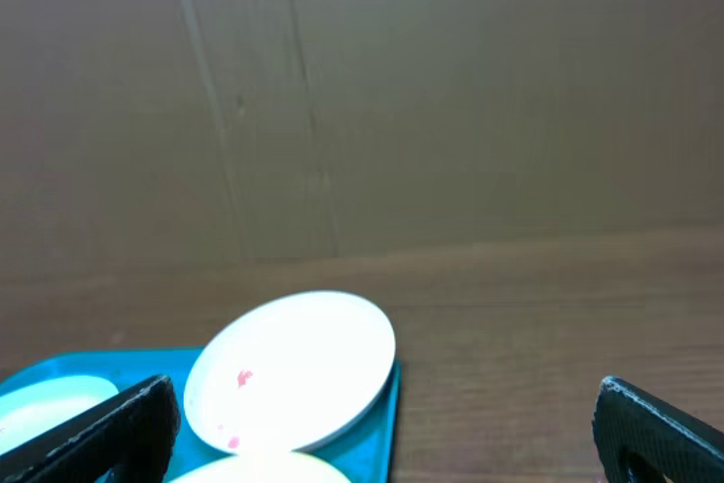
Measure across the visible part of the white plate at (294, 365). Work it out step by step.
Actual size: about 18.2 cm
Edge pixels: (189, 375), (392, 367)
Size in the image = sqrt((392 - 189)^2 + (375 - 367)^2) = 203 px
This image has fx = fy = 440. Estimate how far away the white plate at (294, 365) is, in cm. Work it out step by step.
Depth = focal length * actual size / size in the image = 440 * 18.2 / 203 = 39.4 cm
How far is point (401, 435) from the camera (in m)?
0.328
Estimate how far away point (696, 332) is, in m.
0.386
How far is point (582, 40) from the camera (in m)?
0.514
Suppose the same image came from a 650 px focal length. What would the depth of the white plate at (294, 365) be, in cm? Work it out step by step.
Depth = focal length * actual size / size in the image = 650 * 18.2 / 203 = 58.3 cm
